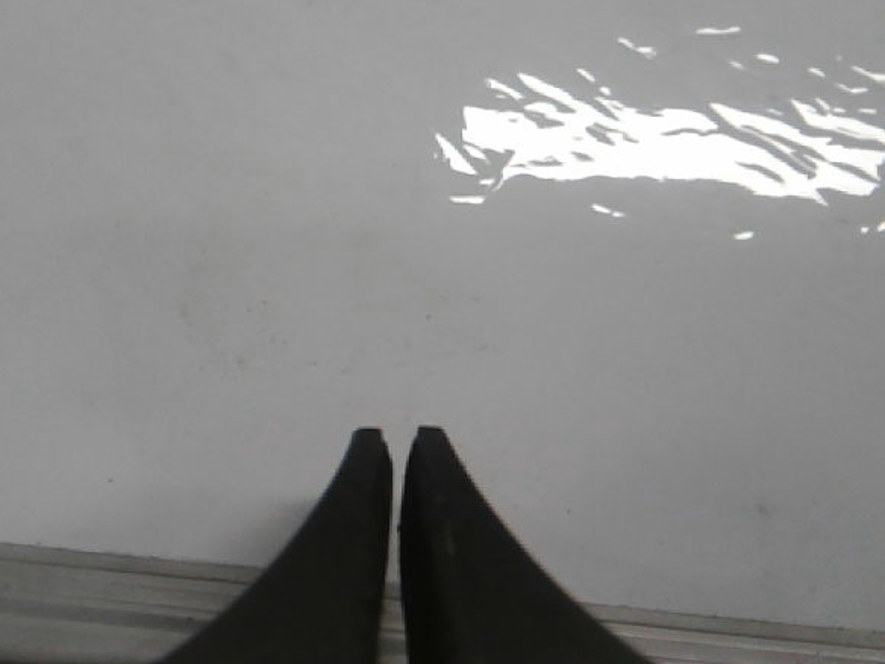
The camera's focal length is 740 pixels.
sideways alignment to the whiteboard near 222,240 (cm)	3.7 left
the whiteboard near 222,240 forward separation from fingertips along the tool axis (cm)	5.1
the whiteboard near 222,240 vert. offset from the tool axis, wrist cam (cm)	2.3 up
